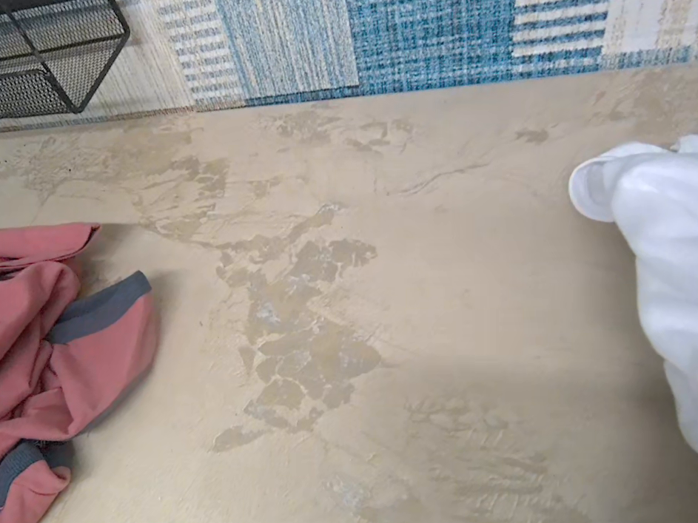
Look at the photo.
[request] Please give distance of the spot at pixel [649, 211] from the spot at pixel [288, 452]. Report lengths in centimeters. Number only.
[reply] 21.8
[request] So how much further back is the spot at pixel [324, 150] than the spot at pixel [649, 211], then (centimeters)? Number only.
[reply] 19.7
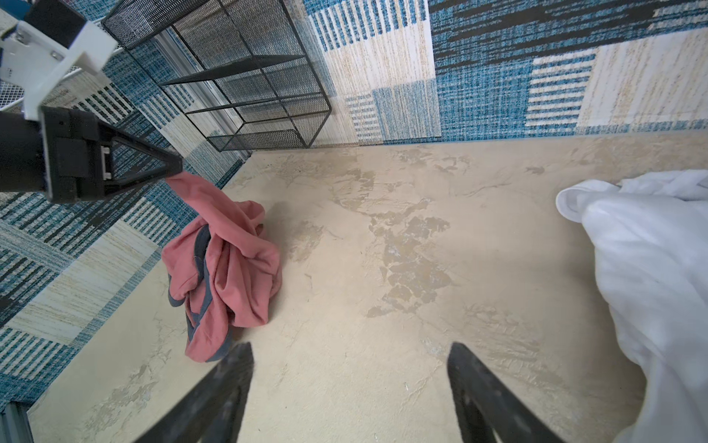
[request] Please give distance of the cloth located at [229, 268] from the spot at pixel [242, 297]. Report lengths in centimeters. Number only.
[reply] 4.1
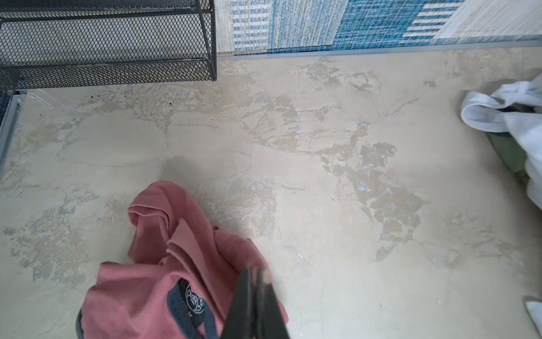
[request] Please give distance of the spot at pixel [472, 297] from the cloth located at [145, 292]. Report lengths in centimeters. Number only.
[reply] 41.0
